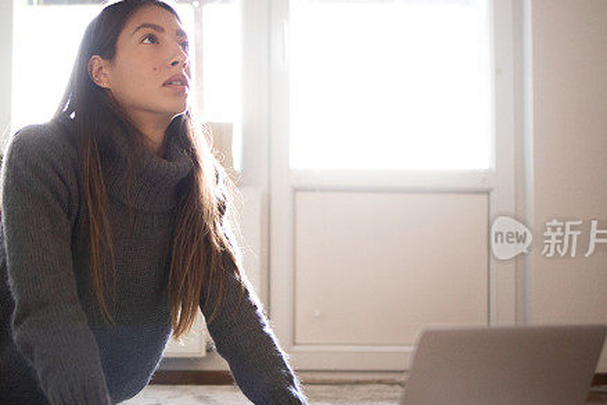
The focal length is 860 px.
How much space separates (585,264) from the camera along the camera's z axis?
3040 millimetres

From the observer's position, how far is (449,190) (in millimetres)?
3131

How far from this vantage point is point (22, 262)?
117 cm

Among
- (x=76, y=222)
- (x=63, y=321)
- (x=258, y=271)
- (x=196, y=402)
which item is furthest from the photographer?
(x=258, y=271)

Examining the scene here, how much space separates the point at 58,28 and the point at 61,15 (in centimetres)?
5

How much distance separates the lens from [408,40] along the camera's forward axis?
324 centimetres

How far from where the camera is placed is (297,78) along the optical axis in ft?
10.4

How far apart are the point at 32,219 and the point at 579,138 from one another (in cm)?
233

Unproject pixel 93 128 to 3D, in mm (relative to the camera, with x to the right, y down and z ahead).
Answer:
(-344, -122, 1388)

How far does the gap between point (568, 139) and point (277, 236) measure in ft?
3.53

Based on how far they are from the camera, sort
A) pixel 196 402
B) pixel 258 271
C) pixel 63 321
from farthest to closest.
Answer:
pixel 258 271
pixel 196 402
pixel 63 321

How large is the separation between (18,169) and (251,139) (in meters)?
1.85

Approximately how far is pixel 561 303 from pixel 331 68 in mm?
1170

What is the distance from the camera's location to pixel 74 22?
10.4 ft

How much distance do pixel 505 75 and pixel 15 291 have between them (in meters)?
2.40

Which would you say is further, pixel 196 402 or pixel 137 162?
pixel 196 402

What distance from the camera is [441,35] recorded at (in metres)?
3.26

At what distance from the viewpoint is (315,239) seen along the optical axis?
3068 millimetres

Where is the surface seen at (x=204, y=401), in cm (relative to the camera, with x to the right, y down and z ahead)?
(-27, 54, 227)

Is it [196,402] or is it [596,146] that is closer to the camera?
[196,402]

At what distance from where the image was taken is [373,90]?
3218 mm

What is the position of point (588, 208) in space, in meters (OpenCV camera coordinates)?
(0.99, 0.02, 3.07)
